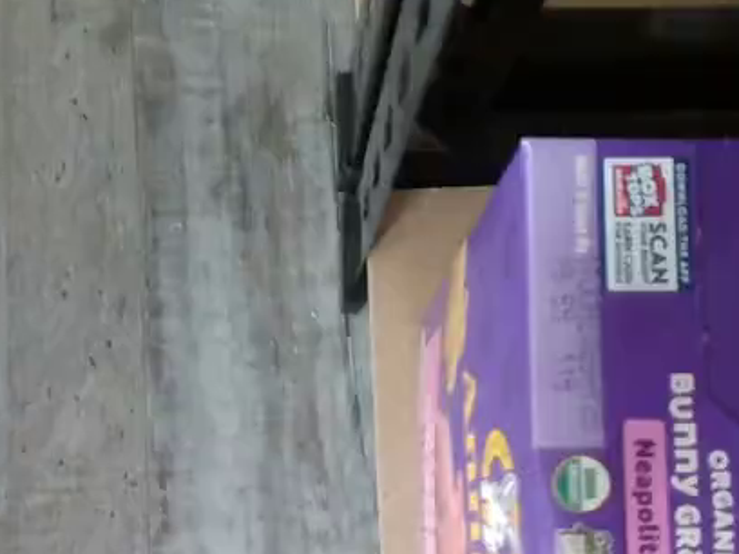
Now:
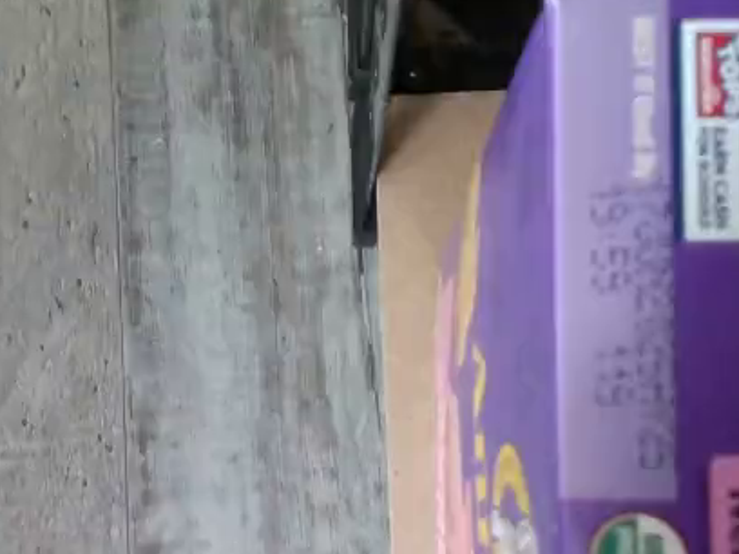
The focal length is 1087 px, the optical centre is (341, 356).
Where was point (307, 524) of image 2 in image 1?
[302, 548]
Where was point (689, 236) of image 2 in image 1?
[610, 287]
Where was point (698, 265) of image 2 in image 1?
[616, 305]
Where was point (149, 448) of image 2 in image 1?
[168, 484]
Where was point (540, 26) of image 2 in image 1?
[517, 160]
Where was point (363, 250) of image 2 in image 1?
[349, 317]
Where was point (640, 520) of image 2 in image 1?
[582, 460]
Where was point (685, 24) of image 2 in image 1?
[606, 160]
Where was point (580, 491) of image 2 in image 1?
[546, 442]
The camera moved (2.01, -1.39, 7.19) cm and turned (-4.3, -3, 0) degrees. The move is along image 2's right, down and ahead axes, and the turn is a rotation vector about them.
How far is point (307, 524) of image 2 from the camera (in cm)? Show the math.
In image 1: (302, 548)
Lens distortion: small
Corrected for the turn = (302, 548) rotated by (4.3, 3, 0) degrees = (359, 465)
Disparity in y = 465 − 524 = -59 px
Pixels from centre = 465 − 356 = 109 px
Depth = (focal length × move down − pixels from centre × move ahead) ÷ disparity = (1087 × (-1.39) − 109 × 7.19) ÷ (-59) = (-1510.93 − 783.71) ÷ (-59) = -2294.64 ÷ (-59) = 38.9 cm
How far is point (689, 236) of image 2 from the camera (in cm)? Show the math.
In image 1: (610, 287)
Lens distortion: small
Corrected for the turn = (610, 287) rotated by (4.3, 3, 0) degrees = (674, 203)
Disparity in y = 203 − 236 = -33 px
Pixels from centre = 203 − 356 = -153 px
Depth = (focal length × move down − pixels from centre × move ahead) ÷ disparity = (1087 × (-1.39) − (-153) × 7.19) ÷ (-33) = (-1510.93 − (-1100.07)) ÷ (-33) = -410.86 ÷ (-33) = 12.5 cm
